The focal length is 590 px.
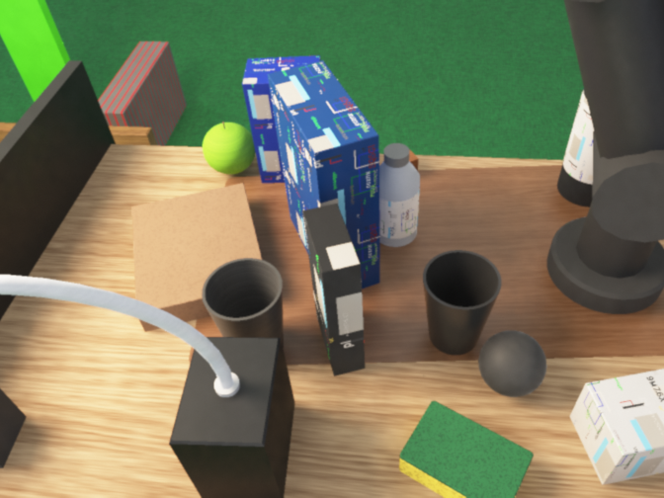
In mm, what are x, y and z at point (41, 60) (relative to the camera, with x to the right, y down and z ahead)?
(-1051, -683, 2167)

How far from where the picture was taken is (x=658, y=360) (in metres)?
0.627

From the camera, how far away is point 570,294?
0.680 metres

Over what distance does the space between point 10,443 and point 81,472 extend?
0.275 feet

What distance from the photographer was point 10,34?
82.82 inches

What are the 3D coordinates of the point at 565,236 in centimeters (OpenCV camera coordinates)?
(28.3, -1.5, 70.9)

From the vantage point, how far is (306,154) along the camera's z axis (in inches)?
22.99

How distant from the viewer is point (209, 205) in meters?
0.788

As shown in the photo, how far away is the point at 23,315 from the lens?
727mm

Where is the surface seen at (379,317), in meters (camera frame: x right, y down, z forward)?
(0.056, 0.080, 0.689)

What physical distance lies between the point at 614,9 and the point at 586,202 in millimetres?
368

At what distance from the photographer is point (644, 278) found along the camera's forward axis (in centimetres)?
65.9

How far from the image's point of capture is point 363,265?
27.09 inches

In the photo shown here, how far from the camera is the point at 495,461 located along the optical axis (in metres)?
0.530
